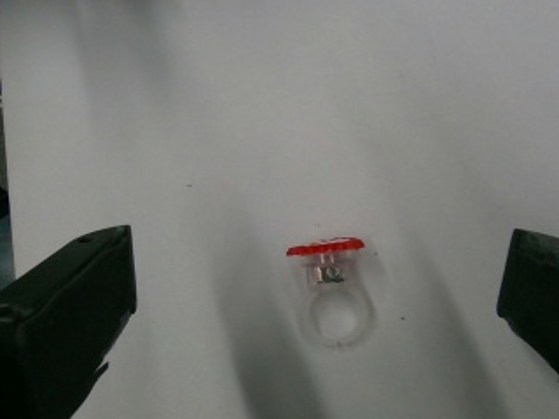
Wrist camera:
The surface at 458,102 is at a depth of 0.144 m.
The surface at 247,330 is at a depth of 0.127 m.
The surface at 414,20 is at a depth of 0.163 m.
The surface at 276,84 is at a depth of 0.163 m.
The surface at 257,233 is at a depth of 0.140 m.
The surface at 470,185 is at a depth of 0.131 m.
